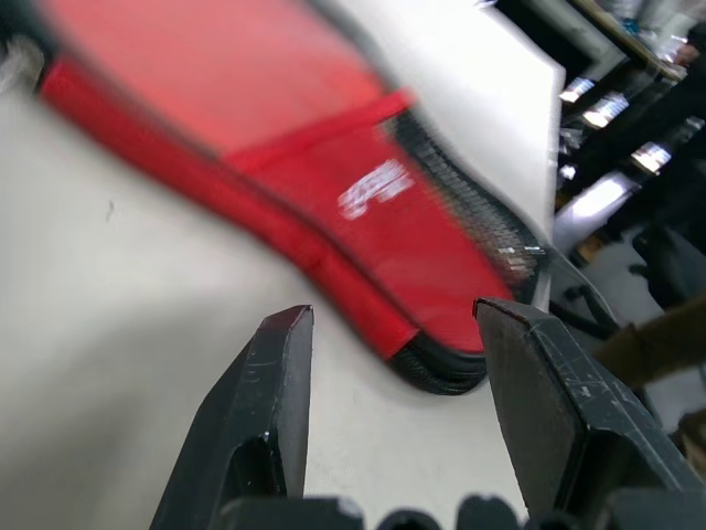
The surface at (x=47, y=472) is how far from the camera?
9.7cm
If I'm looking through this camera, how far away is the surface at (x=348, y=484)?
12.9cm
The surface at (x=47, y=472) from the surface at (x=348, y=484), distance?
7.7cm
